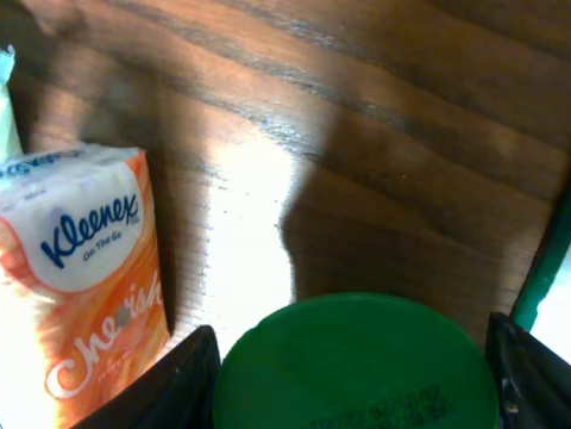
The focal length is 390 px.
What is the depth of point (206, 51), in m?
0.099
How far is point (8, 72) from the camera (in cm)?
8.8
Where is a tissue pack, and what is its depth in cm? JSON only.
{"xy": [86, 274], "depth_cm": 8.9}
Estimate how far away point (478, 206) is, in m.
0.105
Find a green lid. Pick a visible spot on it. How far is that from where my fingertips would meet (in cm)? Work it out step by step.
Where the fingertips would meet: pixel (342, 354), depth ~ 9.5 cm
Green lid: pixel (347, 340), depth ~ 8.4 cm
Forward = object depth - fingertip depth = 8.4 - 9.5 = -1.1 cm
Right of the fingertips ~ 0.1 cm
Down from the fingertips ~ -0.7 cm
Total distance = sqrt(forward**2 + right**2 + down**2) = sqrt((-1.1)**2 + 0.1**2 + (-0.7)**2) = 1.3 cm
